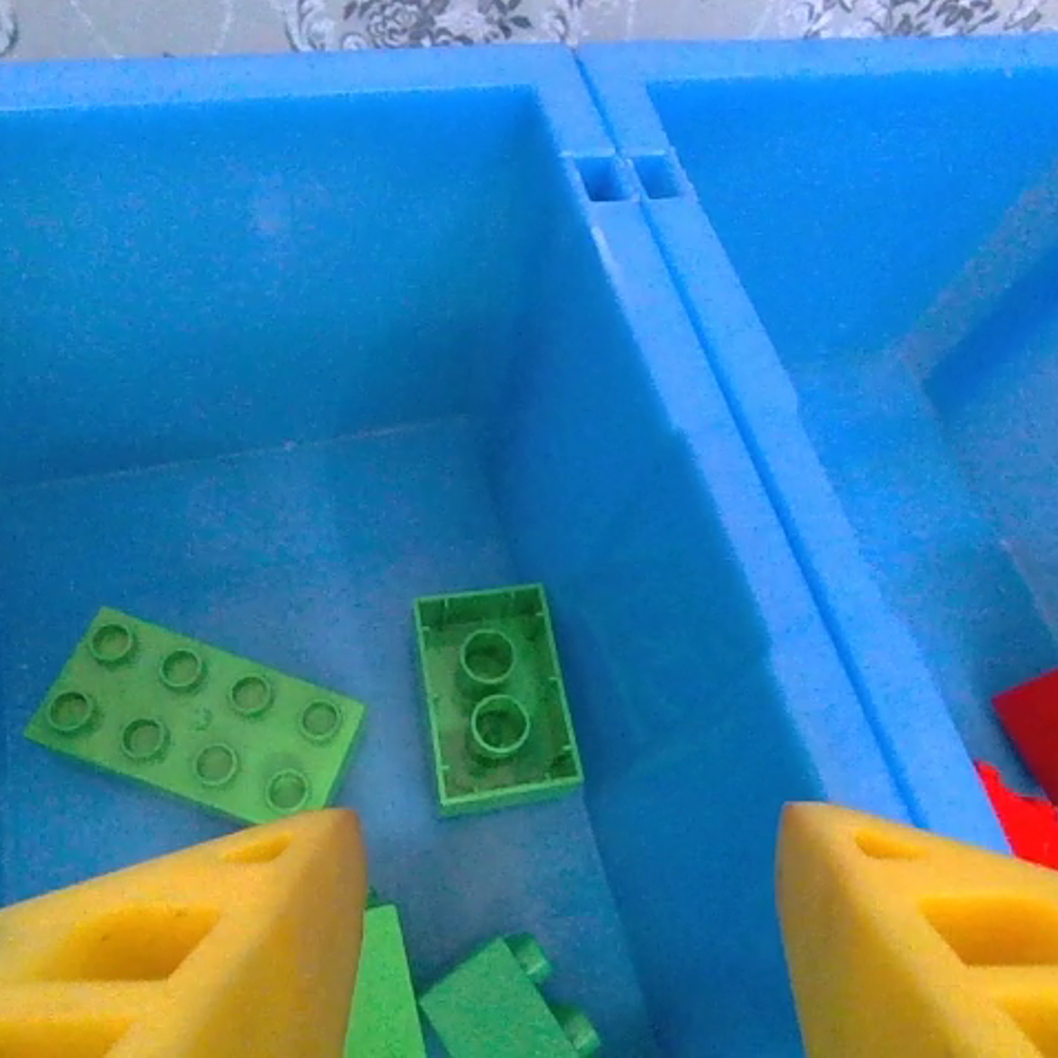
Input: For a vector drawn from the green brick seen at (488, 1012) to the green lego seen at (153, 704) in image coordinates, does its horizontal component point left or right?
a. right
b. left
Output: b
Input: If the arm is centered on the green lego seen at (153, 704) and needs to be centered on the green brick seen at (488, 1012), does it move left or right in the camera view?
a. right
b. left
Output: a
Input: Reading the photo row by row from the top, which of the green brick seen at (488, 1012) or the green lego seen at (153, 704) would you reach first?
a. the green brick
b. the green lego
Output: b
